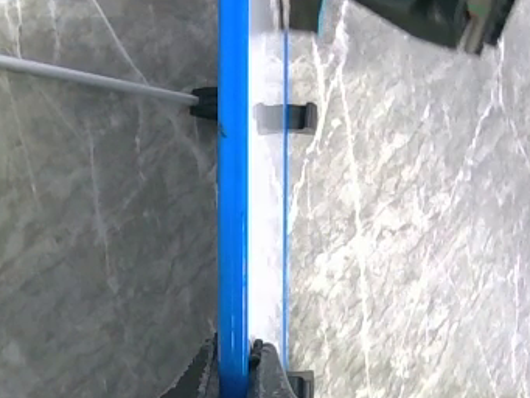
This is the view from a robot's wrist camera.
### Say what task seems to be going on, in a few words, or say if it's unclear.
Unclear, possibly handling a blue-edged object

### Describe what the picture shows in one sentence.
A bright blue vertical bar or edge runs down the middle of a grey, white-veined marble-like surface, with a grey rod with a black end on the left and dark gripper-like parts at the top and bottom.

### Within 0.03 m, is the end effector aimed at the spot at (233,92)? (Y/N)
N.

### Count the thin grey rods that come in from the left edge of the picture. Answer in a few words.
One rod

